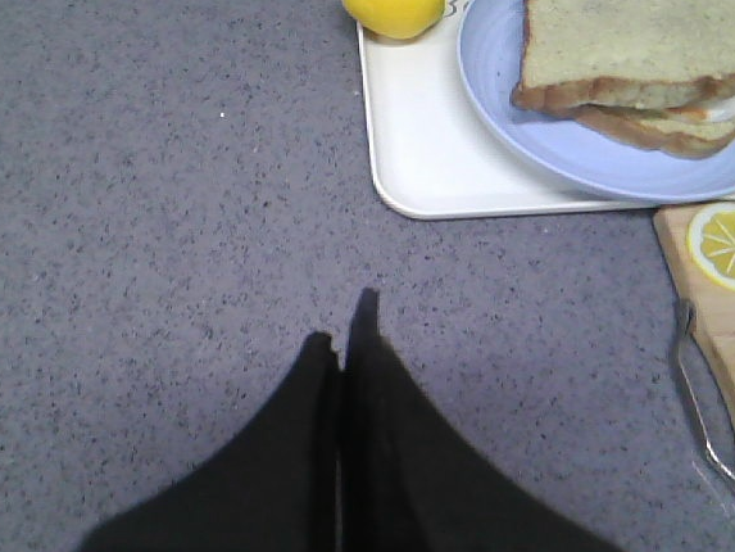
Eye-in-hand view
The distance from the camera to the surface at (293, 430) is 8.2 centimetres.
From the surface at (267, 519) to the surface at (110, 31) it is 46.7 centimetres.
The Euclidean distance from the surface at (640, 98) to the surface at (556, 252) measures 10.0 centimetres.
The surface at (556, 252) lies at roughly 38.4 centimetres from the camera.
Relative to the camera, the surface at (267, 519) sits at a depth of 6.0 centimetres.
The estimated distance from the surface at (293, 430) to the surface at (443, 232) is 31.2 centimetres.
Between the surface at (443, 232) and the surface at (110, 31), the one more in the foreground is the surface at (443, 232).
Looking through the camera, the surface at (640, 98) is about 36.5 centimetres away.
